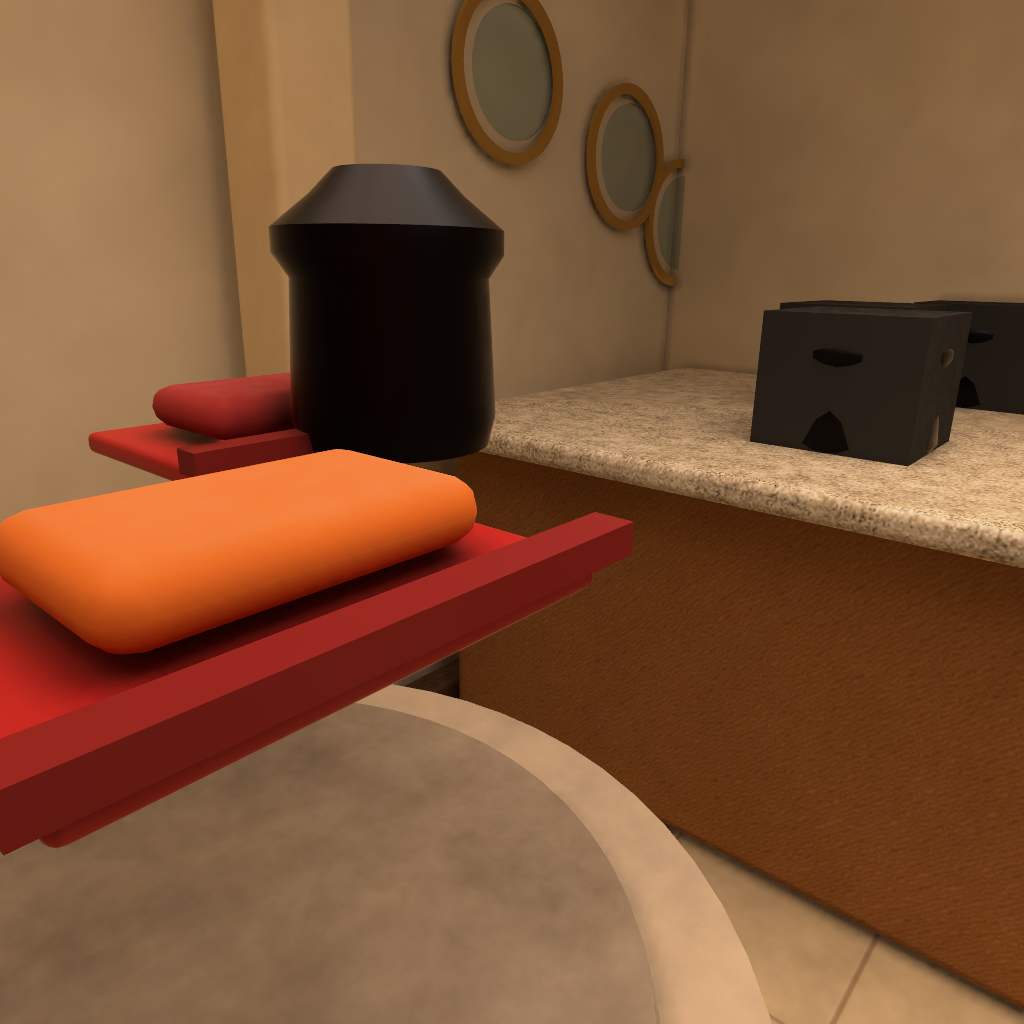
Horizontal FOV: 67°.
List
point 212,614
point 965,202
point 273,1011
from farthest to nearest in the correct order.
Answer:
1. point 965,202
2. point 273,1011
3. point 212,614

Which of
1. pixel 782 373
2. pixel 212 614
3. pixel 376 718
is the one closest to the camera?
pixel 212 614

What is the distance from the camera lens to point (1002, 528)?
61.43 inches

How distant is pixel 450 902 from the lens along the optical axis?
1.181 meters

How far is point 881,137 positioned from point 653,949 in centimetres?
332.9

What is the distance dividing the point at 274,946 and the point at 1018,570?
162.2 cm

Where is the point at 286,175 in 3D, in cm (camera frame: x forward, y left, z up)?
(190.2, 55.5, 82.8)

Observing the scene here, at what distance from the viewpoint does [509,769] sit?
1.496 metres

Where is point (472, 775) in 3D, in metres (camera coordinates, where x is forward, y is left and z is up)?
(1.477, 0.075, -0.503)

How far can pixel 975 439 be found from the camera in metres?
2.381

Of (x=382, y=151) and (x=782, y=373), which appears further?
(x=382, y=151)

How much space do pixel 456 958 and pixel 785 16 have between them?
12.564 ft

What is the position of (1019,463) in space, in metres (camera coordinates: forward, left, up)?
(2.085, -1.368, 0.131)

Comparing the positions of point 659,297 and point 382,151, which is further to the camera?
point 659,297

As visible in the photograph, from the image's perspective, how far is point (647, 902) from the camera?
4.058ft

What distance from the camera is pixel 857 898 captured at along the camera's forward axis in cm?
209.9

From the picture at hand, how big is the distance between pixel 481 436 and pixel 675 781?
177.1 centimetres

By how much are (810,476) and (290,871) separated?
1.454 metres

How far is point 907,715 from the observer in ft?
6.239

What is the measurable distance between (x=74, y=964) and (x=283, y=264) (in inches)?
38.99

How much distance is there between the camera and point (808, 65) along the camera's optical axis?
336.1cm

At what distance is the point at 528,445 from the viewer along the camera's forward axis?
231.8 cm
